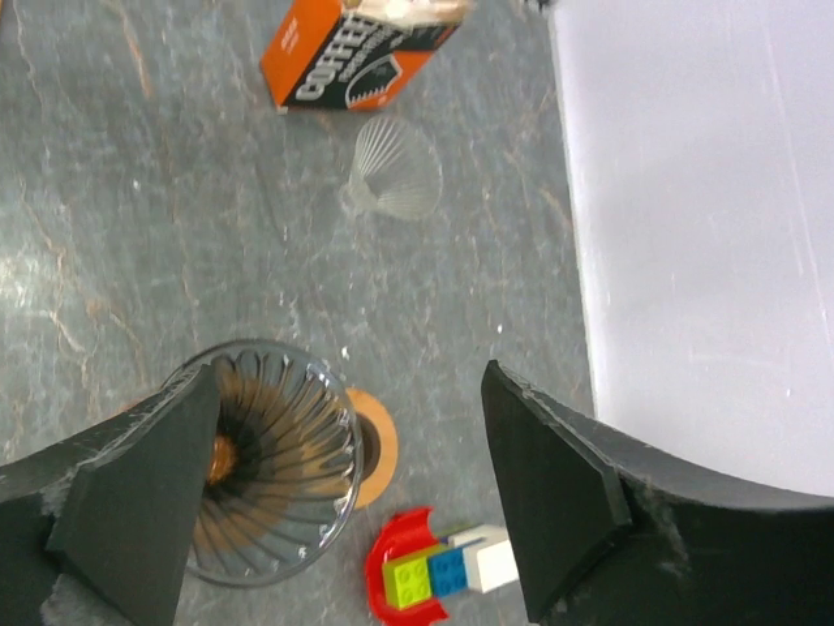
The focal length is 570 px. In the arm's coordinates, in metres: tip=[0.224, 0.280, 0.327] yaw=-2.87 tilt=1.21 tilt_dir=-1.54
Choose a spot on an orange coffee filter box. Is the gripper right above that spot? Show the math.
Orange coffee filter box: pixel (352, 46)
Spot straight below the gripper: (127, 431)
Offset right in the image ≈ 0.126 m
Offset up in the image ≈ 0.308 m
Image right, in the arm's axes = (cos(yaw), sin(yaw)) = (cos(-2.87), sin(-2.87)) = (-0.963, -0.268)
Image up, in the arm's axes = (-sin(yaw), cos(yaw)) = (0.268, -0.963)
Move = offset right · image right + offset up · image up = 0.126 · (-0.963, -0.268) + 0.308 · (0.268, -0.963) = (-0.039, -0.330) m
New position = tip + move = (0.224, 0.280) + (-0.039, -0.330) = (0.185, -0.050) m
Distance to move = √((-0.039)² + (-0.330)²) = 0.332 m
Lined up (within 0.02 m)? 0.332 ≥ 0.02, so no
